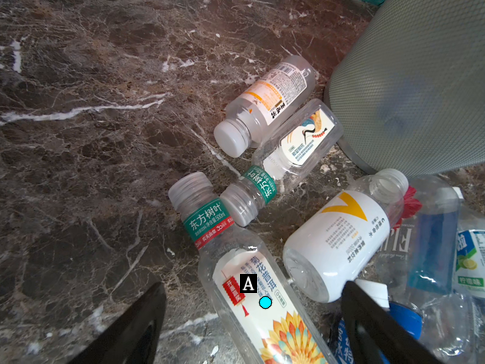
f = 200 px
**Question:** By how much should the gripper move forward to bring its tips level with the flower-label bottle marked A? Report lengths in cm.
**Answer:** Around 4.0cm forward.

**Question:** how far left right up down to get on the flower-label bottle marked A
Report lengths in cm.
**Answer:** The offset is 1.2cm to the right and 6.6cm down.

